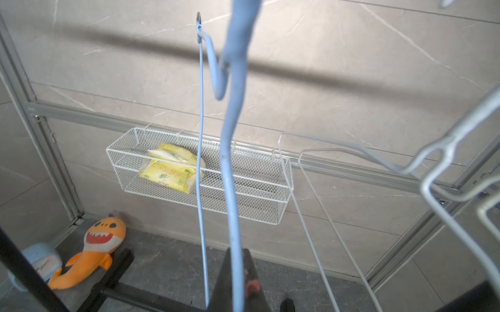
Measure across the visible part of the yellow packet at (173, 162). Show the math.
True span ≈ 9.7 cm
Edge pixels: (165, 186), (179, 146)
Span in the image = √((179 - 165)² + (186 - 146)²) = 42 px
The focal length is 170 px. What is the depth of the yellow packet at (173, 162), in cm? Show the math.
Distance from the camera = focal length × true span / span in the image = 170 × 9.7 / 42 = 39.3 cm
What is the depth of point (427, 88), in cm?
36.4
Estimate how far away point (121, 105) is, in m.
0.484
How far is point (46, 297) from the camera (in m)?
0.352
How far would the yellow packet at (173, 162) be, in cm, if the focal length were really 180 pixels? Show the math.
Distance from the camera = focal length × true span / span in the image = 180 × 9.7 / 42 = 41.6 cm
